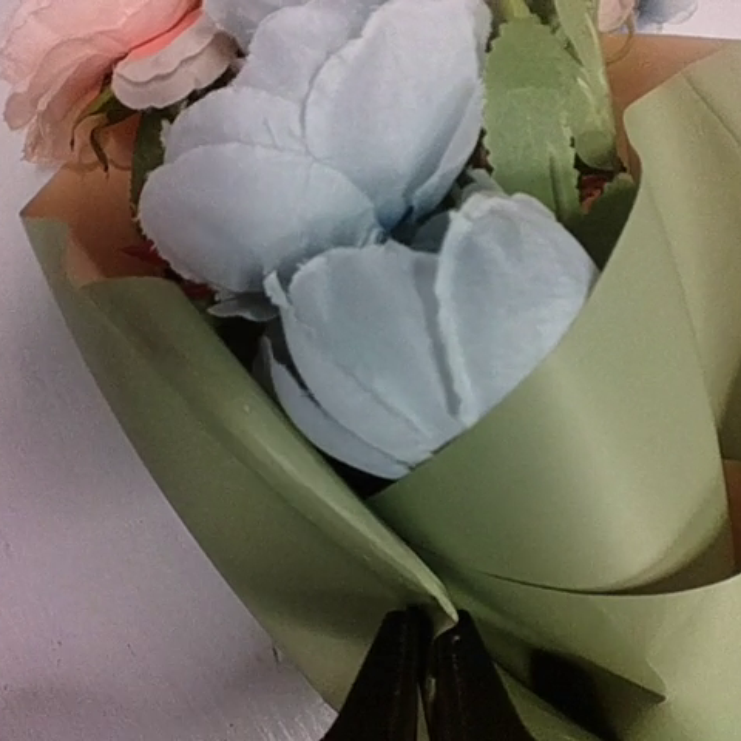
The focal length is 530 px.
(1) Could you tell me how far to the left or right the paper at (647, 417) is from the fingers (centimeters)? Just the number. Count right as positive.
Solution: 2.8
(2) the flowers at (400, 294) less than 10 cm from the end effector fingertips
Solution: yep
